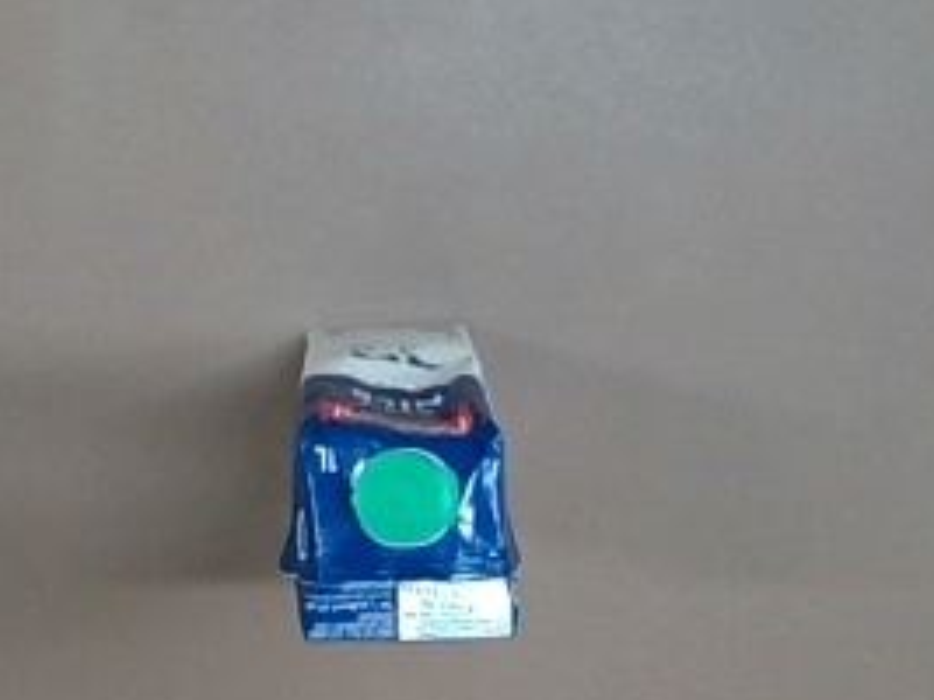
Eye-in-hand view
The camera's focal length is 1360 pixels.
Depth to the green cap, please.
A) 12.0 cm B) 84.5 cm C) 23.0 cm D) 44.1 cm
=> D)
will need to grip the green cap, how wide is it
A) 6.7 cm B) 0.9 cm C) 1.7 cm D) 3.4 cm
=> D)
